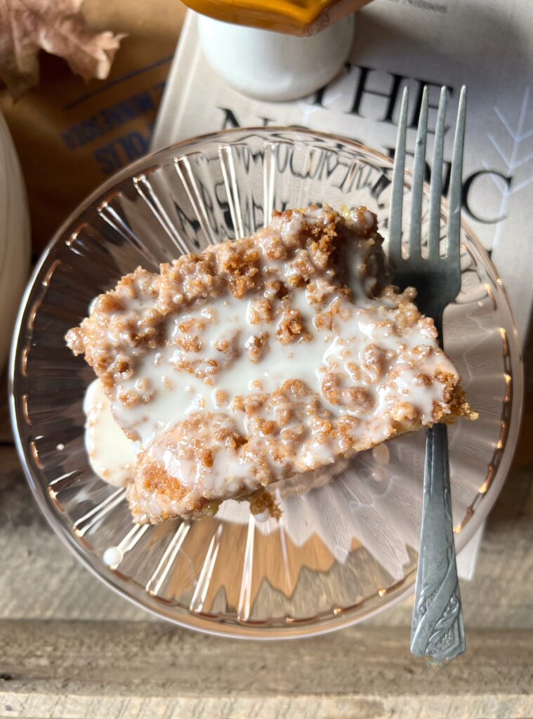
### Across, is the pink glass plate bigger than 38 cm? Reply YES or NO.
NO.

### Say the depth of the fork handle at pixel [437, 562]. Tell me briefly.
Close to 34.6 cm.

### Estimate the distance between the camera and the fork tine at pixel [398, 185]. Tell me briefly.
35.7 cm, roughly.

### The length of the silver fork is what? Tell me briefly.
17.7 cm end to end.

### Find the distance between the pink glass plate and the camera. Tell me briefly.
Around 39.1 cm.

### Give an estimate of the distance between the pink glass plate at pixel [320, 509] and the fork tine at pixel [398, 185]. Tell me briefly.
Roughly 11.5 cm in a straight line.

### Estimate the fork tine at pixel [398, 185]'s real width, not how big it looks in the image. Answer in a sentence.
I'd put it at 0.3 cm.

